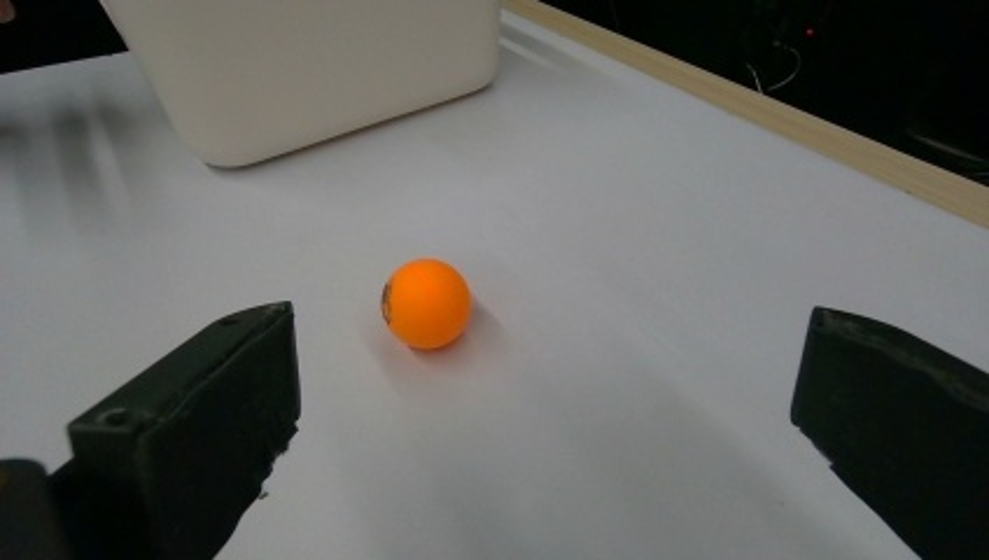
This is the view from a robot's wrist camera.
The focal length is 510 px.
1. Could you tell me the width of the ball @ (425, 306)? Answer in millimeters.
about 41 millimetres
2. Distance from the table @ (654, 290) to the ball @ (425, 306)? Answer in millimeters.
about 120 millimetres
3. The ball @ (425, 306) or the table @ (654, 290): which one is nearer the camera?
the ball
